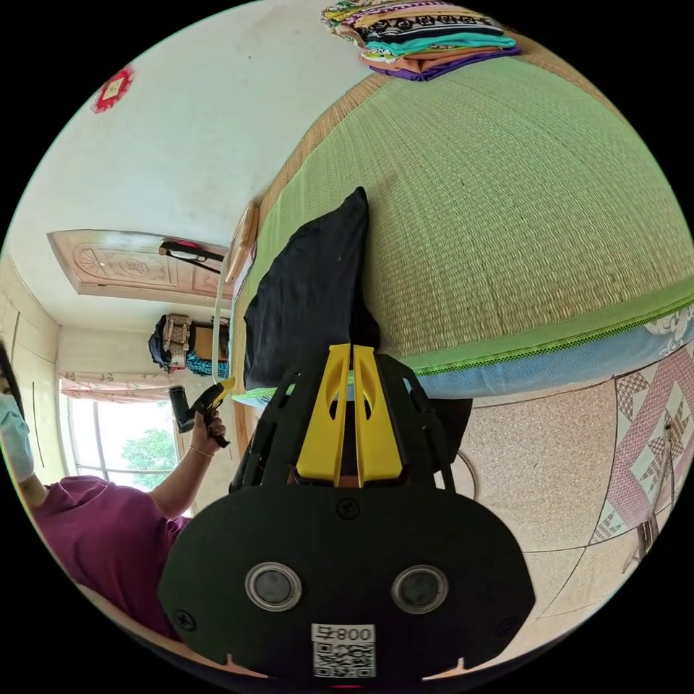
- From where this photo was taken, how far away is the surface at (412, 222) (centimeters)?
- roughly 24.2 cm
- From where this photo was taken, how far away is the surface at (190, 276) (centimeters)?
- roughly 157.3 cm
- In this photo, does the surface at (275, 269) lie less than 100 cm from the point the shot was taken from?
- yes
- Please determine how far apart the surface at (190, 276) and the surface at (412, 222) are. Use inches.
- roughly 87.9 in
